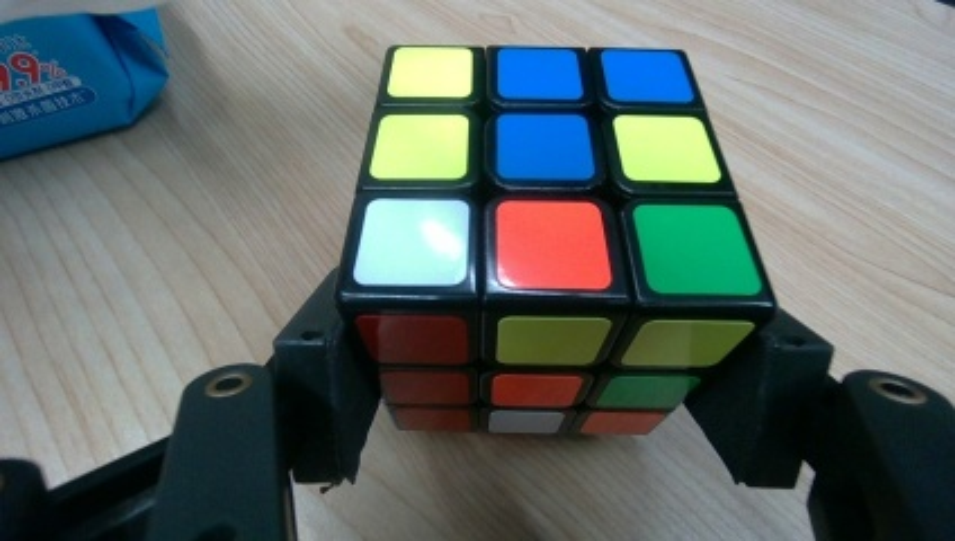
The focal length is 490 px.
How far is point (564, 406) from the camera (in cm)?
7.9
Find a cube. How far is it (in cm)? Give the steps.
Position in the image: (541, 192)
Edge pixels: (347, 235), (752, 245)
Apparent span = sqrt((752 - 347)**2 + (245 - 235)**2) = 405 px
Actual span ~ 4.9 cm
Depth = focal length * actual span / apparent span = 490 * 4.9 / 405 = 5.9 cm
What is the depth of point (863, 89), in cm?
20.5
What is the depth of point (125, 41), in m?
0.161
